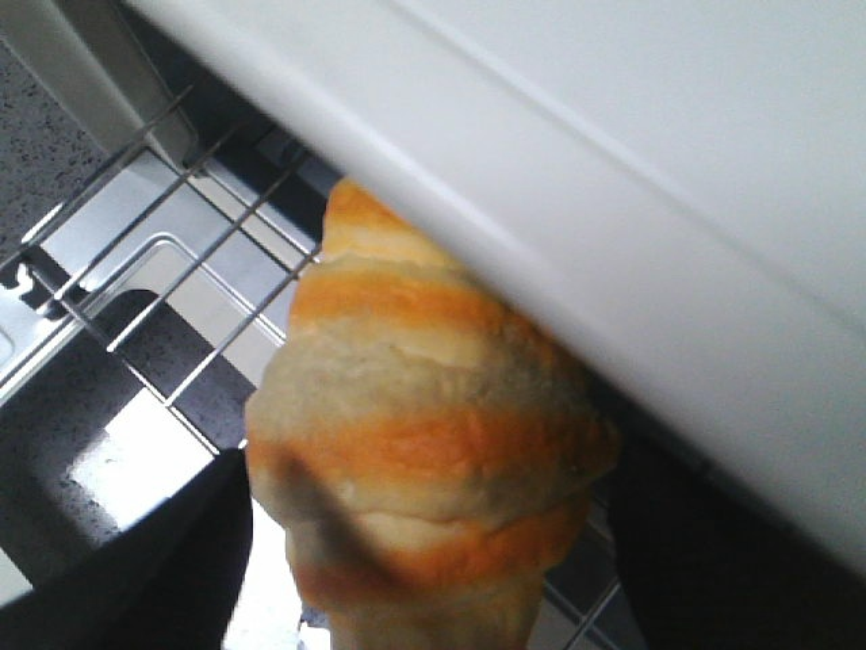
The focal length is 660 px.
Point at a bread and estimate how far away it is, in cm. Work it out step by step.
Position in the image: (428, 447)
Opposite edges: (264, 377), (578, 528)
Apparent size = sqrt((578 - 264)^2 + (528 - 377)^2) = 348 px
Physical size: about 6.6 cm
Distance = focal length * physical size / apparent size = 660 * 6.6 / 348 = 12.5 cm
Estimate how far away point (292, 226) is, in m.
0.23
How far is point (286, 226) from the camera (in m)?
0.23
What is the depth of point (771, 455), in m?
0.07
